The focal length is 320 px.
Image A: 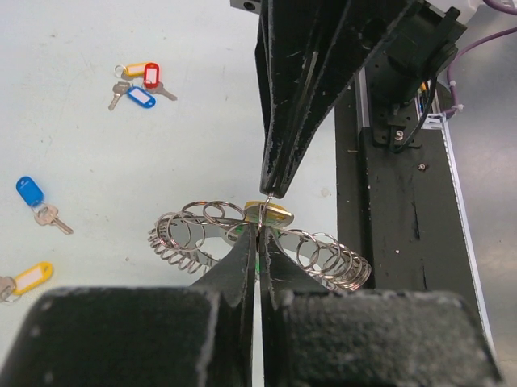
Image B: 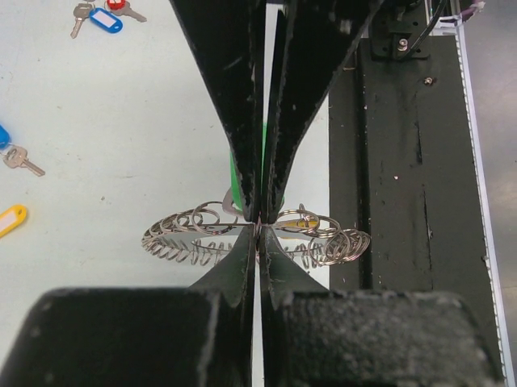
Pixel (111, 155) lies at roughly 36 centimetres from the camera.
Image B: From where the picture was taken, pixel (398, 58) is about 38 centimetres away.
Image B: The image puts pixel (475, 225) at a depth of 33 centimetres.
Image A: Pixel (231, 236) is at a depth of 16 centimetres.
